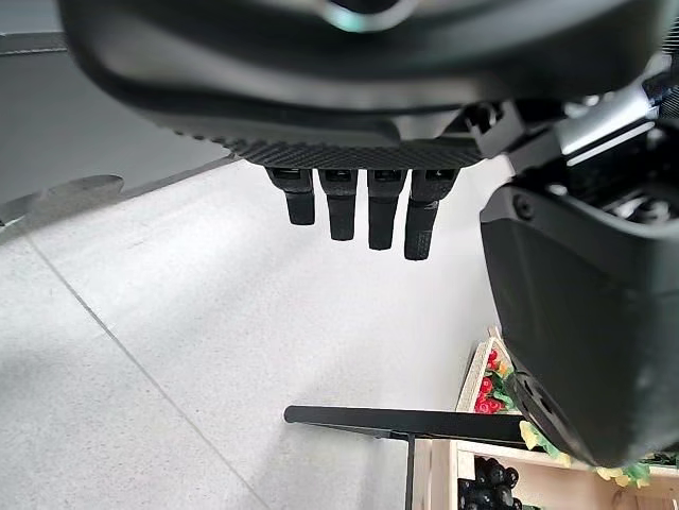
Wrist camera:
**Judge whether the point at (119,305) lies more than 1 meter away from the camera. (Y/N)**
N

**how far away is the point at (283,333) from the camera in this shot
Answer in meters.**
Maybe 0.669 meters.

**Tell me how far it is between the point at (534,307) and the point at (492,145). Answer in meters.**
About 0.036 meters.

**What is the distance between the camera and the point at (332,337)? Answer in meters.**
Somewhere near 0.763 meters.

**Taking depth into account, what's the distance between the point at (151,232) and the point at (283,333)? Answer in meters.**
Approximately 0.303 meters.

